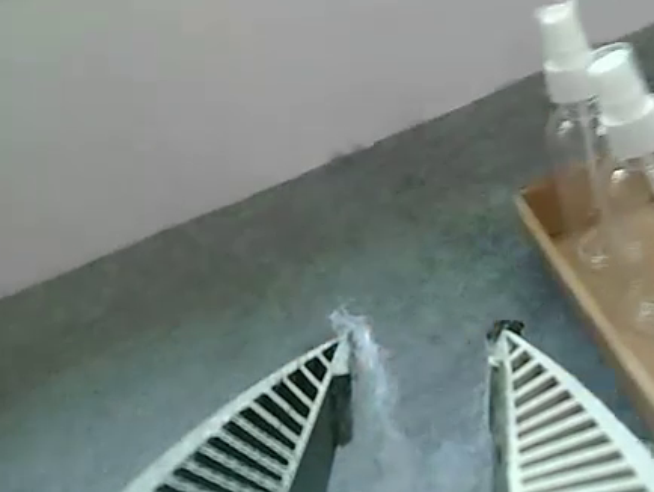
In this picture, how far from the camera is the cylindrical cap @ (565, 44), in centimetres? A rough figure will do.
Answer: That's 29 centimetres.
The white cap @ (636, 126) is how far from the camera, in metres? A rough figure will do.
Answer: 0.26 metres.
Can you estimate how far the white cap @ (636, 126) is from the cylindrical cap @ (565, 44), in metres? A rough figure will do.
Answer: Approximately 0.05 metres.
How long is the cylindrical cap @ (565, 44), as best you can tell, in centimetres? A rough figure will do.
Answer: It measures roughly 4 centimetres.
